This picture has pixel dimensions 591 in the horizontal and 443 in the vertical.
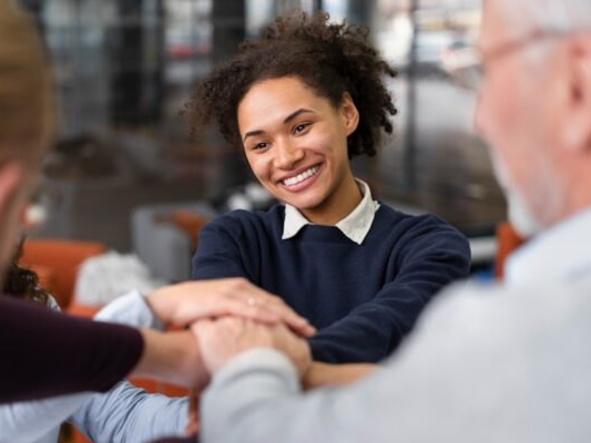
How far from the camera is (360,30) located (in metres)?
2.14

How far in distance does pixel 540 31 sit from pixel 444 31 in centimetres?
697

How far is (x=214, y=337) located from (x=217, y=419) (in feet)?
0.74

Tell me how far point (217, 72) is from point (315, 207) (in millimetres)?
392

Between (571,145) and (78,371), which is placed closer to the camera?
(571,145)

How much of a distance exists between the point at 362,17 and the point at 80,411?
21.5ft

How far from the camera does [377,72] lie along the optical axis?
2.08 meters

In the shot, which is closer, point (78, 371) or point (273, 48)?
point (78, 371)

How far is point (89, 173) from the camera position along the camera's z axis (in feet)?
25.1

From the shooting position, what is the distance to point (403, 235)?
5.79ft

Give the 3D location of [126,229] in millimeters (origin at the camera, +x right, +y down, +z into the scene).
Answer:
(-1372, 68, 7921)

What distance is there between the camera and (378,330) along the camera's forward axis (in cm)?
130

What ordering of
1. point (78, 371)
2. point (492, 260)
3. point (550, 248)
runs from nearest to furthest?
1. point (550, 248)
2. point (78, 371)
3. point (492, 260)

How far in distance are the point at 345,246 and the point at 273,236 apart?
0.15 meters

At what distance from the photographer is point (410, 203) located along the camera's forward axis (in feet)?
27.0

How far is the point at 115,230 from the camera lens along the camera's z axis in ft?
25.9

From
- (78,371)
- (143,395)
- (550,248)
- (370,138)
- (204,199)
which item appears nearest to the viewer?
(550,248)

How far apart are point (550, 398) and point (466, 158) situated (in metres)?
7.64

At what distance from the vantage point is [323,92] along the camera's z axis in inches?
75.3

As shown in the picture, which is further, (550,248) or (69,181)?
(69,181)

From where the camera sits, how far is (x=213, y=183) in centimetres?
806

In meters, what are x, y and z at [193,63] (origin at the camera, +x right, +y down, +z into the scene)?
(-0.80, -1.23, 7.61)

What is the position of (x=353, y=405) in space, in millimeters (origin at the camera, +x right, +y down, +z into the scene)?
(46, 147, 782)
